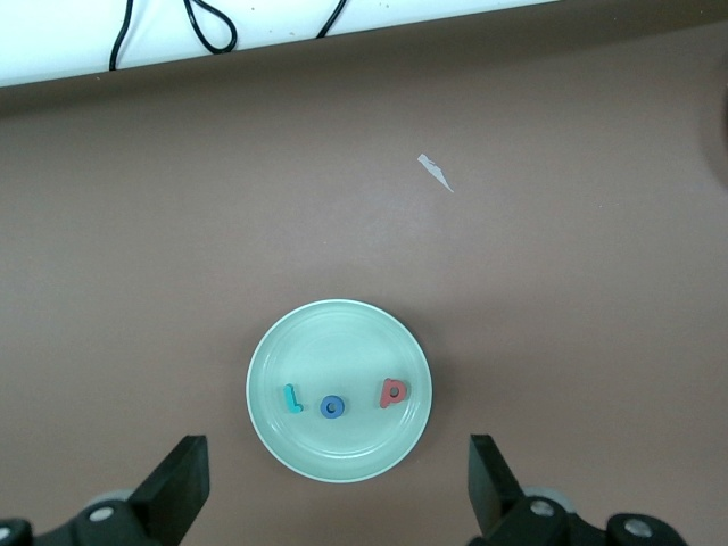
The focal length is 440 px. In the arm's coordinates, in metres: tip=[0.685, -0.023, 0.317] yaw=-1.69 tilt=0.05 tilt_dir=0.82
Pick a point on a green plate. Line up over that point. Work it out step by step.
Green plate: pixel (334, 347)
Where the gripper would land: (370, 318)
Offset right in the picture ≈ -0.039 m
Offset up in the picture ≈ -0.033 m
Picture right, in the arm's axes = (cos(yaw), sin(yaw)) = (cos(-1.69), sin(-1.69)) = (-0.119, -0.993)
Picture up, in the arm's axes = (-sin(yaw), cos(yaw)) = (0.993, -0.119)
Move = offset right * picture right + offset up * picture up = -0.039 * (-0.119, -0.993) + (-0.033) * (0.993, -0.119) = (-0.028, 0.043) m
Target = tip + move = (0.685, -0.023) + (-0.028, 0.043) = (0.657, 0.020) m
Length of the move = sqrt((-0.028)^2 + 0.043^2) = 0.051 m
Lined up before moving (within 0.02 m)? 0.051 >= 0.02, so no
